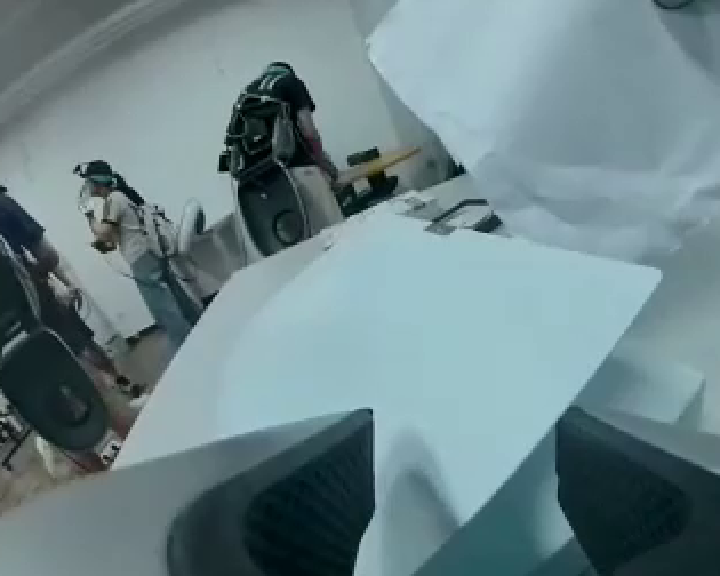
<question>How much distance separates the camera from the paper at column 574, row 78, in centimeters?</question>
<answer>Roughly 14.6 cm.</answer>
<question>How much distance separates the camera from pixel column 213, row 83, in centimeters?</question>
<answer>Roughly 292.2 cm.</answer>
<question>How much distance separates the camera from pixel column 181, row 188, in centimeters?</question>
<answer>Roughly 326.0 cm.</answer>
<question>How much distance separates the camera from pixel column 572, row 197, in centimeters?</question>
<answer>Roughly 17.9 cm.</answer>
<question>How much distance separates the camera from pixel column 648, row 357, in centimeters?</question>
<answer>Roughly 13.0 cm.</answer>
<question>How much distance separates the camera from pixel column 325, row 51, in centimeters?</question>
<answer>Roughly 281.7 cm.</answer>
